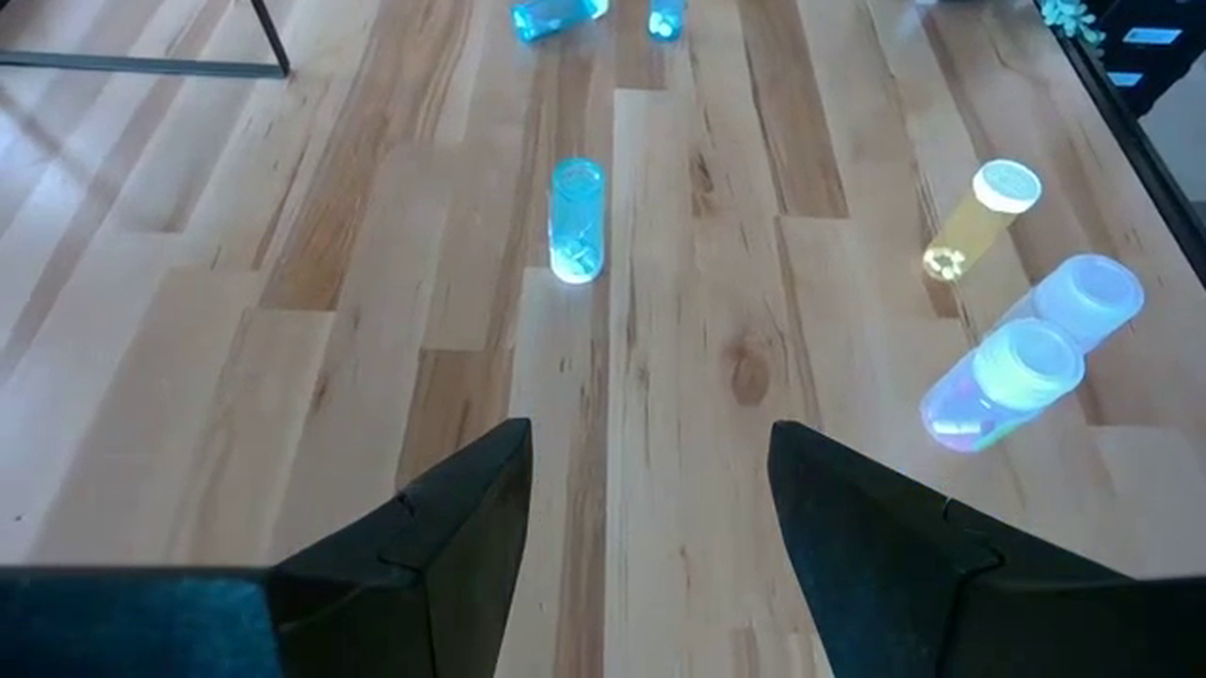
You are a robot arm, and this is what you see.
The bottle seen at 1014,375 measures 3.3 cm across.
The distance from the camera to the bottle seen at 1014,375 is 22.2 cm.
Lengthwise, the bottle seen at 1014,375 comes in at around 6.6 cm.
